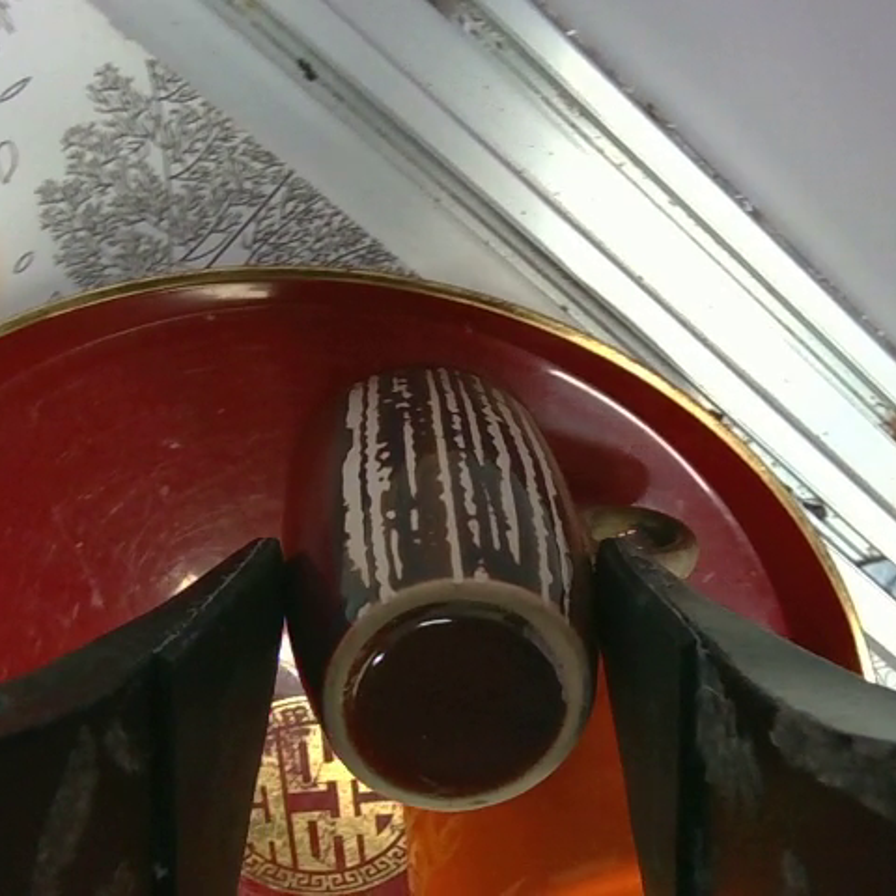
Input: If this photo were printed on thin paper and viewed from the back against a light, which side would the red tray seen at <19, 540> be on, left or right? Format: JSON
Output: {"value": "right"}
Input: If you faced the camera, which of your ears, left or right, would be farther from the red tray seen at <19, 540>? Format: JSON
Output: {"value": "left"}
